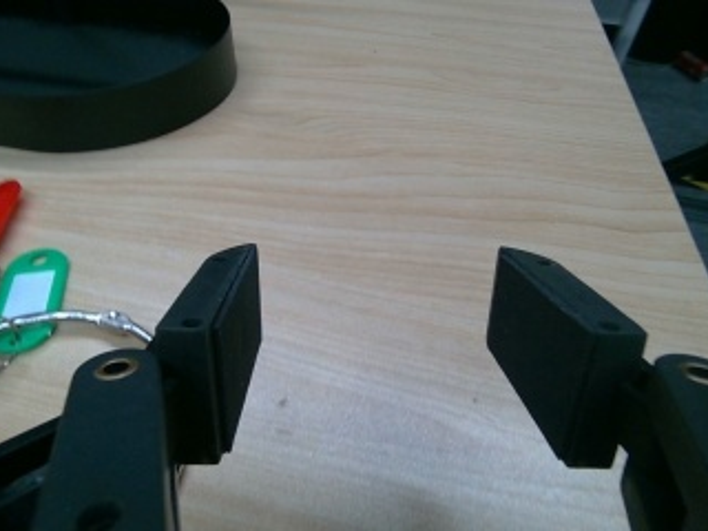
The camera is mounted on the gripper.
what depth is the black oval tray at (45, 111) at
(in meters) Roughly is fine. 0.21 m
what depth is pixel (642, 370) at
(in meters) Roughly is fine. 0.07 m
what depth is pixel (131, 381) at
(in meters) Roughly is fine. 0.06 m
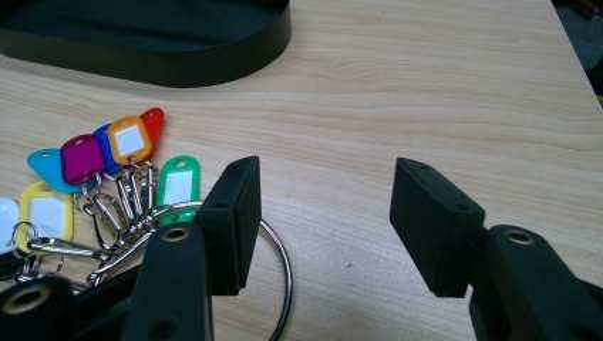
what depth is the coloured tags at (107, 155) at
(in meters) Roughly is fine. 0.18 m
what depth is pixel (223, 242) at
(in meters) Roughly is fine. 0.07 m
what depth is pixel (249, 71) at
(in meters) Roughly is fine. 0.23 m
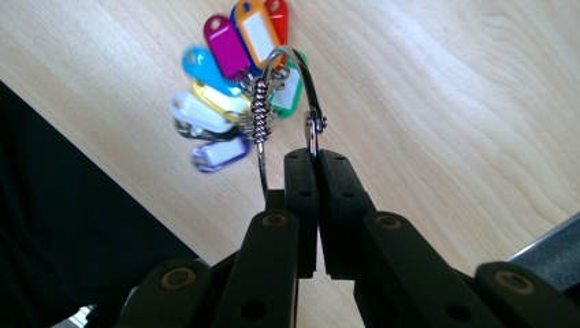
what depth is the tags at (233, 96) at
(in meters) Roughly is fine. 0.20 m
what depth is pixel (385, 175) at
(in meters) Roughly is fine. 0.23 m
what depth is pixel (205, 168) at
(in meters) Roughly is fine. 0.23 m
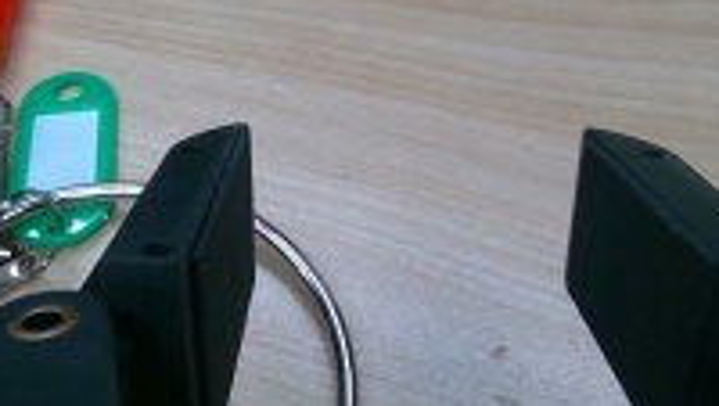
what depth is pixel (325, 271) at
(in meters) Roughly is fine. 0.15 m
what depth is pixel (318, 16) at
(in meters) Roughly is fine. 0.19 m
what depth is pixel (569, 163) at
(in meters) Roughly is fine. 0.17 m
